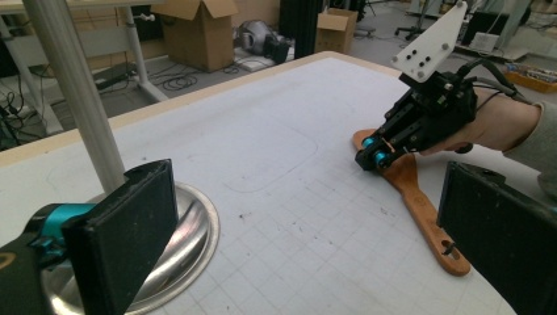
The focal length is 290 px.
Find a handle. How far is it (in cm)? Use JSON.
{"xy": [449, 257], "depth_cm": 24.3}
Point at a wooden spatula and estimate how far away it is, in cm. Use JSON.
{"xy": [401, 173], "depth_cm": 33.7}
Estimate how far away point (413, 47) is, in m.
0.29
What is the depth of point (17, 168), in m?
0.32
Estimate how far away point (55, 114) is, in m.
1.57
